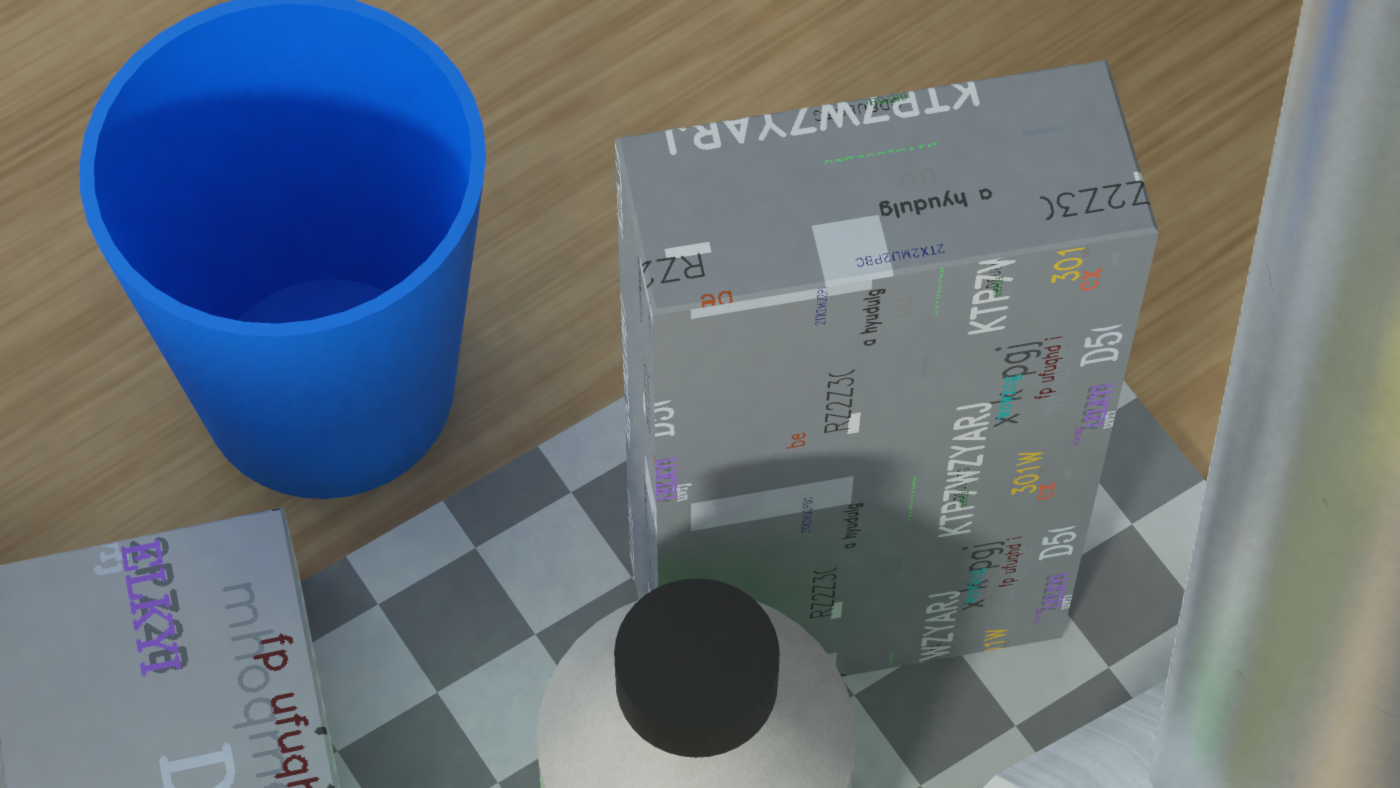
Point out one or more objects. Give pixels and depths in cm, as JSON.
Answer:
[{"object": "box", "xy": [882, 356], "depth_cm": 61.3}]

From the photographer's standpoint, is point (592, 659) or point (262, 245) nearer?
point (592, 659)

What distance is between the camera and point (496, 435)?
0.77 meters

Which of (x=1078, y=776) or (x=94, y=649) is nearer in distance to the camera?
(x=1078, y=776)

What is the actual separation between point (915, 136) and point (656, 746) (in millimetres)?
120

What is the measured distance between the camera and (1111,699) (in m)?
0.74

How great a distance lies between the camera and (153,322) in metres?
0.69

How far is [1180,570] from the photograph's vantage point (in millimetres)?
754

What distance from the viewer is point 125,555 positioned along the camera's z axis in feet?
2.37

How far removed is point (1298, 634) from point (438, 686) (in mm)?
304

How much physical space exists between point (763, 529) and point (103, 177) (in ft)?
0.52

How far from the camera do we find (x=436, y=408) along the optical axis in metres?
0.75

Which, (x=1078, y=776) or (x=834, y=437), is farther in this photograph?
(x=834, y=437)

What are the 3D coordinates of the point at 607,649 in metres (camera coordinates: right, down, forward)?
(-0.017, 0.048, 0.634)

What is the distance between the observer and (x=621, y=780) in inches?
24.47

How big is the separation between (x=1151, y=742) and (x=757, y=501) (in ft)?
0.36

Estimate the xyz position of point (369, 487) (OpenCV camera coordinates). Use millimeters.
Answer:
(-75, 21, 764)

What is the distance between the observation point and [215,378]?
27.70 inches
